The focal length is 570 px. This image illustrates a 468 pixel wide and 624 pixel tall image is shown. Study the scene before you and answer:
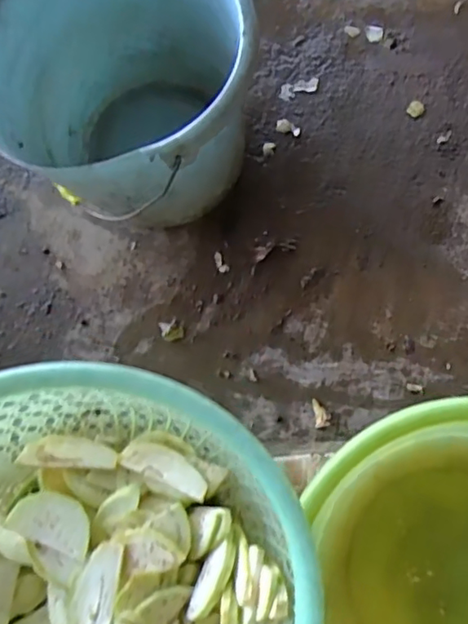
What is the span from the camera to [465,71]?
0.834 m

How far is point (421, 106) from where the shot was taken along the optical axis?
2.727ft

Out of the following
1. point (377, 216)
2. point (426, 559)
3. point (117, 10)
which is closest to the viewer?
point (426, 559)

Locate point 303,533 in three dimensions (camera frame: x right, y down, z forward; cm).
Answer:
(5.0, 15.3, 39.3)

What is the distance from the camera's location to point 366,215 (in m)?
0.829

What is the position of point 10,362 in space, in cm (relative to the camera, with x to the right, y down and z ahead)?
(-31.3, 7.1, 86.7)

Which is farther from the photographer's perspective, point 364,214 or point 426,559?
point 364,214

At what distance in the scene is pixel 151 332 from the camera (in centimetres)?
84.5

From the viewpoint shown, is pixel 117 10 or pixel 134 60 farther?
pixel 134 60

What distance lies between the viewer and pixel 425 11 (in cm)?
86.5

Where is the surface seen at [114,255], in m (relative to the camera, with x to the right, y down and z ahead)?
(-0.169, -0.084, 0.864)

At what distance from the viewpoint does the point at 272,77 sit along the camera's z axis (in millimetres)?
872

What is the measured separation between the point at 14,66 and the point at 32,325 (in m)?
0.353

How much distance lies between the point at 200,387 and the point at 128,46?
48.2 cm

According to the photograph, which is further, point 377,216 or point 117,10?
point 377,216

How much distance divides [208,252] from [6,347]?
1.043 ft

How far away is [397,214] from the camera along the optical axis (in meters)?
0.821

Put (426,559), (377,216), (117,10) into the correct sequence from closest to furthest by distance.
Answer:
(426,559)
(117,10)
(377,216)

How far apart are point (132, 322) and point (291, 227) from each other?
0.887 feet

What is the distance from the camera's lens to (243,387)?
32.20 inches

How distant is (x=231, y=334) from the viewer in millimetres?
833

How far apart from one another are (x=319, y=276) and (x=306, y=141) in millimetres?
206

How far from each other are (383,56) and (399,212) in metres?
0.250
